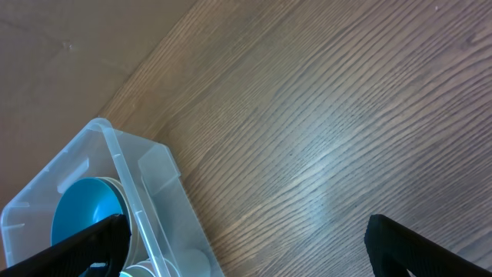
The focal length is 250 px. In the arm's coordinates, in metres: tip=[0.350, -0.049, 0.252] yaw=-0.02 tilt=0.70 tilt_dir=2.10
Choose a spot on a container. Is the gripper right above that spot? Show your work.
Container: at (161, 201)
Where the gripper would land: (323, 191)
Error right in the picture ~ -0.271 m
Error up in the picture ~ -0.026 m
Picture right, in the arm's axes = (cos(yaw), sin(yaw)) = (cos(-0.02), sin(-0.02)) = (1.000, -0.020)
Picture up, in the arm's axes = (-sin(yaw), cos(yaw)) = (0.020, 1.000)
Move = error right * picture right + error up * picture up = -0.271 * (1.000, -0.020) + (-0.026) * (0.020, 1.000) = (-0.272, -0.021) m
Target = tip + move = (0.350, -0.049) + (-0.272, -0.021) = (0.078, -0.070) m
Length of the move = sqrt((-0.272)**2 + (-0.021)**2) = 0.273 m
Lined up (within 0.02 m)? 0.273 >= 0.02, so no
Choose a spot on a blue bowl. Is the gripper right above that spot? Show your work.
Blue bowl: at (91, 200)
Where the gripper would land: (323, 191)
Error right in the picture ~ -0.382 m
Error up in the picture ~ -0.027 m
Picture right, in the arm's axes = (cos(yaw), sin(yaw)) = (cos(-0.02), sin(-0.02)) = (1.000, -0.020)
Picture up, in the arm's axes = (-sin(yaw), cos(yaw)) = (0.020, 1.000)
Move = error right * picture right + error up * picture up = -0.382 * (1.000, -0.020) + (-0.027) * (0.020, 1.000) = (-0.383, -0.019) m
Target = tip + move = (0.350, -0.049) + (-0.383, -0.019) = (-0.033, -0.068) m
Length of the move = sqrt((-0.383)**2 + (-0.019)**2) = 0.383 m
Lined up (within 0.02 m)? 0.383 >= 0.02, so no
